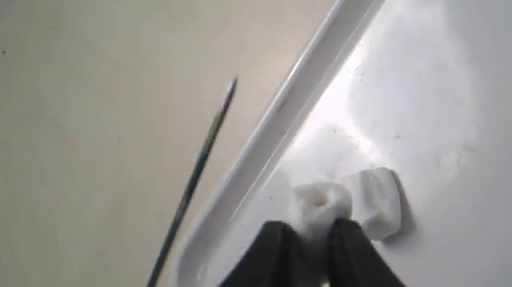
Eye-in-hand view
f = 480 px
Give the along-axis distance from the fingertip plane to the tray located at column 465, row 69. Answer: 3.3 inches
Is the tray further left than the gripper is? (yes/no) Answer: no
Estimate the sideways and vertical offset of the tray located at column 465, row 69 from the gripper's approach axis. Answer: 2.4 inches right / 1.1 inches up
